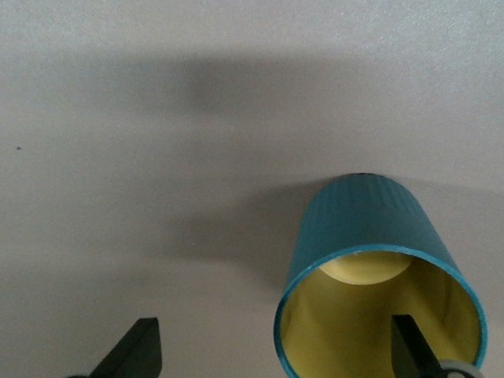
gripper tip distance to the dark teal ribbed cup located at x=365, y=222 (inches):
2
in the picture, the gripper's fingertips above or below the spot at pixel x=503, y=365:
above
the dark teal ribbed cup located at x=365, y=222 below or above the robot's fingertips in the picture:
above
